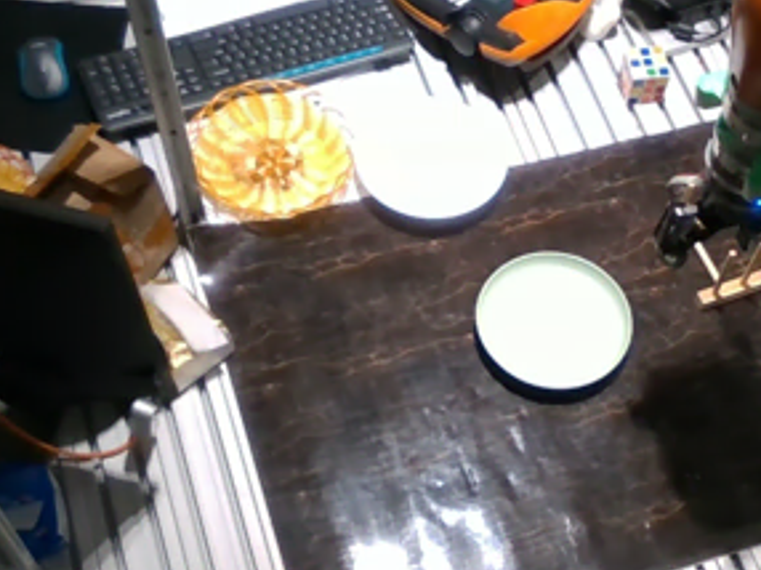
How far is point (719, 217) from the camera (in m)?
1.247
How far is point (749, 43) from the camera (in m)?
1.003
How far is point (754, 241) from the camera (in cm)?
132.4
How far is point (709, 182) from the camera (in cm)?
121.0
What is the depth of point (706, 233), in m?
1.256
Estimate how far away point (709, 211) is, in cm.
123.2
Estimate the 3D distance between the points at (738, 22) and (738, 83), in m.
0.061
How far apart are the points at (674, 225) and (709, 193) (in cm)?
4.9
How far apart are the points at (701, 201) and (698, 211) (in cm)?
1.2
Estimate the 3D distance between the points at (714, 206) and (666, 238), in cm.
7.2
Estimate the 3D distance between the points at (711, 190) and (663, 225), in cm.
7.1
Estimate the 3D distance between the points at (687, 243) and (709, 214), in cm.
4.8
